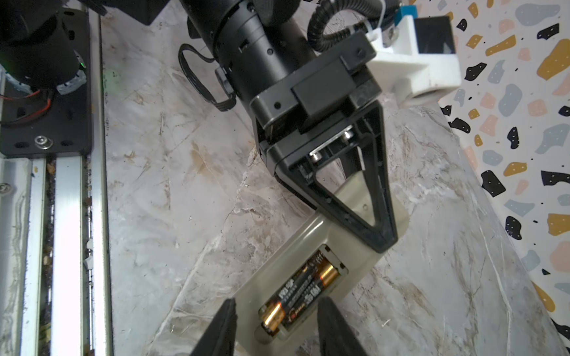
Camera-wise, point 55,69 or the remote control at 308,233, which is closer? -> remote control at 308,233
What is the depth value of point 408,341? I need it in metres. Leave out the unit. -> 0.308
From the camera, how far is point 334,251? I need it in metres. Leave out the unit. -> 0.137
which of point 95,115 and point 30,281 does the camera see from farther away -> point 95,115
How far from the remote control at 308,233 is point 408,341? I need it in metres. Leave out the unit. -> 0.292
Which one is farther, camera-wise: point 63,218 or point 383,142? -> point 63,218
